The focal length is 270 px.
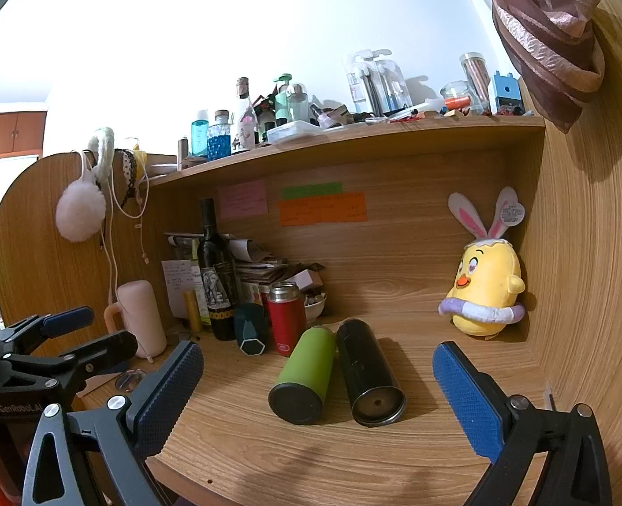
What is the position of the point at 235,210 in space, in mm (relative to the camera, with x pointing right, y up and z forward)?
(-202, 115, 703)

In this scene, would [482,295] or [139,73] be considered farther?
[139,73]

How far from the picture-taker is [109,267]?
464 millimetres

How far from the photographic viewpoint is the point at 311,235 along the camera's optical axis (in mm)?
640

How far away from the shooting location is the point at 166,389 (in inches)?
2.98

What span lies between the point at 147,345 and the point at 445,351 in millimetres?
540

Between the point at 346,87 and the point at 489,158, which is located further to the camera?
the point at 346,87

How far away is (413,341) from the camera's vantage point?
458mm

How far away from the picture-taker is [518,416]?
52 mm

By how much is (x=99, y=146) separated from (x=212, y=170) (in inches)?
10.09

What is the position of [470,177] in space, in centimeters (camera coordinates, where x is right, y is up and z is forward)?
(32.8, 16.1, 48.1)

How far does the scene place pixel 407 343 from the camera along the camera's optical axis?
453 millimetres

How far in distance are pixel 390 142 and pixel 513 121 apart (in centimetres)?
19.5

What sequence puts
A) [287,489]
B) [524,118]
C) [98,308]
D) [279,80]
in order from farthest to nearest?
1. [279,80]
2. [98,308]
3. [524,118]
4. [287,489]

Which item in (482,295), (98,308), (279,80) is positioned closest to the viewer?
(482,295)

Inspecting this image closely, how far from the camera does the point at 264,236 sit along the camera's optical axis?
68.6cm

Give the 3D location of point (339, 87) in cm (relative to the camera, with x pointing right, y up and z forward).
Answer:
(6.4, 39.4, 55.8)

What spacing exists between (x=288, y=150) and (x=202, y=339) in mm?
433

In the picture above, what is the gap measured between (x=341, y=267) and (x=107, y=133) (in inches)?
23.51

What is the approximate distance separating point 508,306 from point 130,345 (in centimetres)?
49.1

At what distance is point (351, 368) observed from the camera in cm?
31.5

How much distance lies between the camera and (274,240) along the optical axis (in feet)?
2.221

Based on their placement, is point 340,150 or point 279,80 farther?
point 279,80
